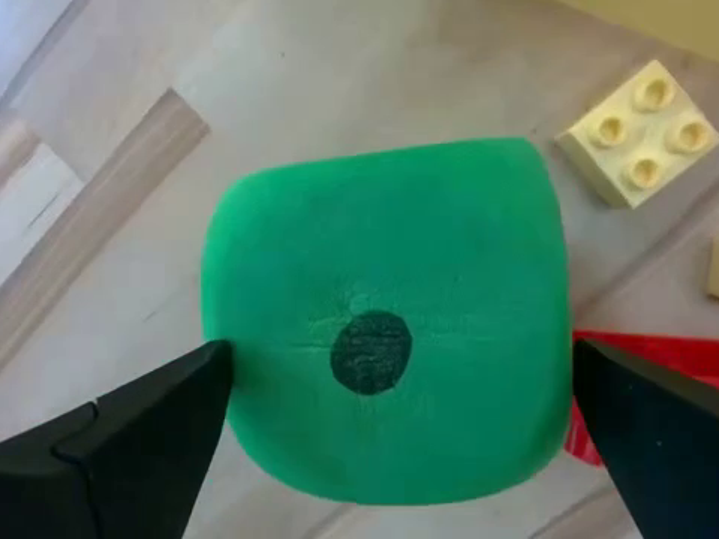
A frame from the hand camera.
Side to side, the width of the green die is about 7.1 centimetres.
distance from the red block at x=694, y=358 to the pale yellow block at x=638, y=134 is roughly 7.3 centimetres
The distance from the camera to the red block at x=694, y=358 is 15.3 centimetres.
